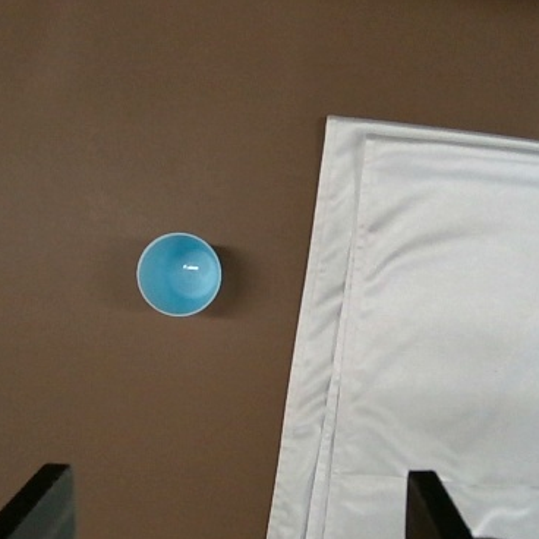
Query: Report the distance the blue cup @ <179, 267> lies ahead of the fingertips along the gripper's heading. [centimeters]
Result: ~42.2 cm
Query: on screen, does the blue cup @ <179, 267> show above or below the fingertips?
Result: above
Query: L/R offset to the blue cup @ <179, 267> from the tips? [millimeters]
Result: 90 mm to the left
